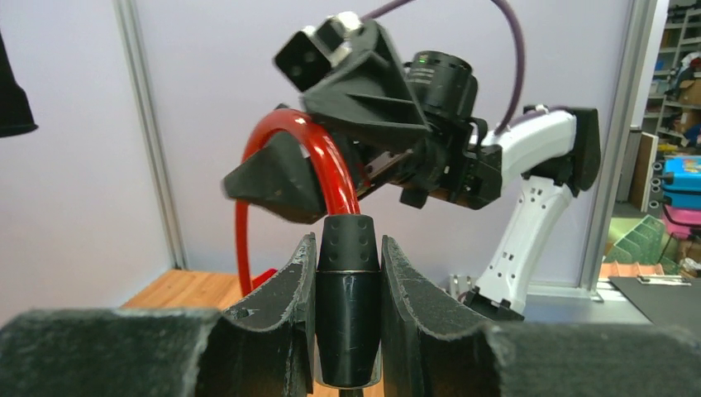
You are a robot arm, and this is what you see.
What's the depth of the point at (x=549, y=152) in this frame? Roughly 455 mm
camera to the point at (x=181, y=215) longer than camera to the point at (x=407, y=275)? Yes
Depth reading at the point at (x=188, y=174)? Roughly 899 mm
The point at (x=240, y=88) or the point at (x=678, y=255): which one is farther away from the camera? The point at (x=678, y=255)
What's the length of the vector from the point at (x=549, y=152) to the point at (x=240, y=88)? Roughly 648 mm
